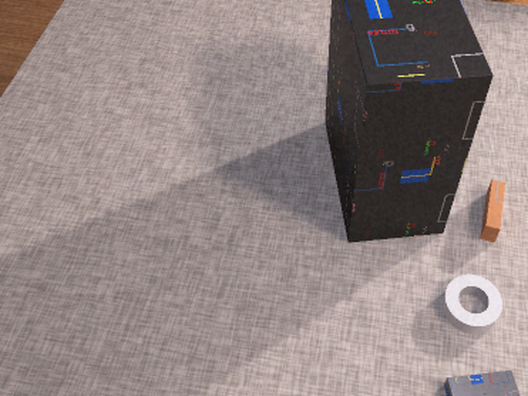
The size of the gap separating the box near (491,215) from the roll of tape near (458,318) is 2.4 in.
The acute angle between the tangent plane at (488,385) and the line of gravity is 90°.
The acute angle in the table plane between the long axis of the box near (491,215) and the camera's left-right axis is 72°.
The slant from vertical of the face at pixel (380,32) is 90°.
